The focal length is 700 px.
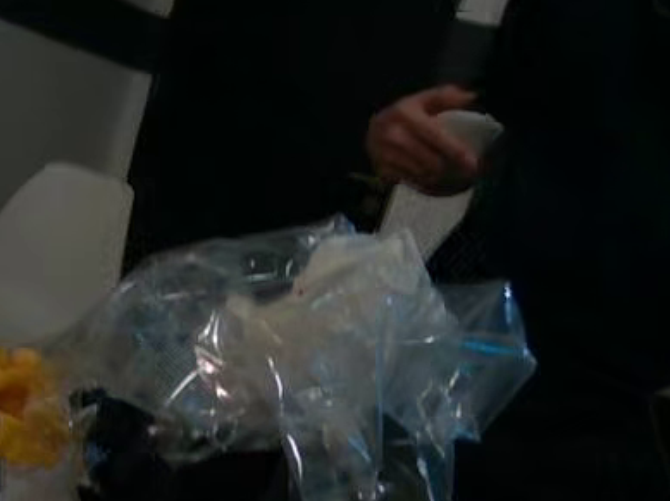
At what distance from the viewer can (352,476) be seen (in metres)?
0.086

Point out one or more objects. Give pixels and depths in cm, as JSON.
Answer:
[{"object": "bag", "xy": [317, 353], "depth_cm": 10.2}]

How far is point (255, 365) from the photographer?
104 millimetres

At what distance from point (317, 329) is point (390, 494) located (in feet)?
0.100

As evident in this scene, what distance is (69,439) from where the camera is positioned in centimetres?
11.8

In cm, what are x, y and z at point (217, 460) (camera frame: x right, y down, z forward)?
(-1.7, 3.1, 10.0)

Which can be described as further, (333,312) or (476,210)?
(476,210)

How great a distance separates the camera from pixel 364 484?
0.086 m

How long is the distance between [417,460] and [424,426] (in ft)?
0.039

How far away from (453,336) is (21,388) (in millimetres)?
82

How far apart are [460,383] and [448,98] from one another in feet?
2.352

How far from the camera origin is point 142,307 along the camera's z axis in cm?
12.1

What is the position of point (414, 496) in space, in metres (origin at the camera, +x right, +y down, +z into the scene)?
(0.010, 0.030, 0.083)

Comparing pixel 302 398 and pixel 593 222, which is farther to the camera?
pixel 593 222

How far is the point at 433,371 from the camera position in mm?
107

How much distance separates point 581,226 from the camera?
2.522 feet

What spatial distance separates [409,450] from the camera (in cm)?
9.1
